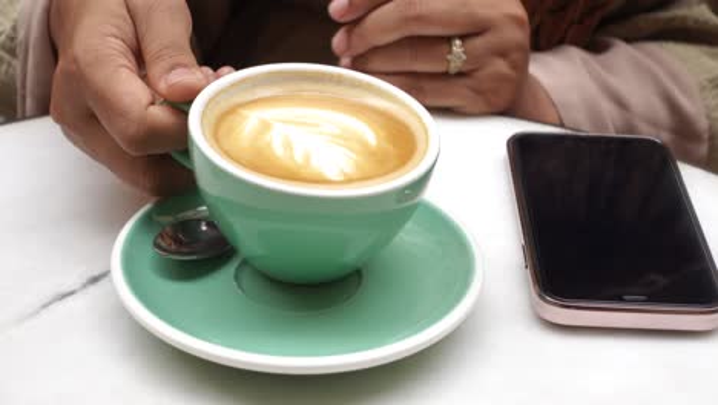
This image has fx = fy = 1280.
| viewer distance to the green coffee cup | 48.2 centimeters |
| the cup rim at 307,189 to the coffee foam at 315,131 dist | 5.7 centimeters |
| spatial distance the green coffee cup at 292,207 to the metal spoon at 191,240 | 8.5 centimeters |
